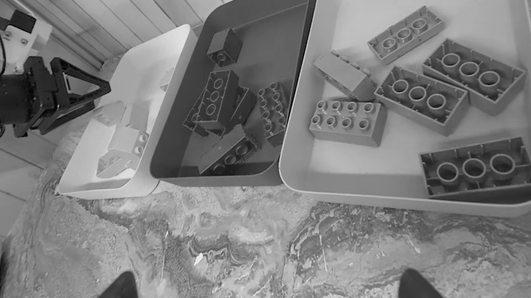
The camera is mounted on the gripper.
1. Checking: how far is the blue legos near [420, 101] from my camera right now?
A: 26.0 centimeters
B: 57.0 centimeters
A
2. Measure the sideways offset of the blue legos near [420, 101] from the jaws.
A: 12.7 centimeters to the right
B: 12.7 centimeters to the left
A
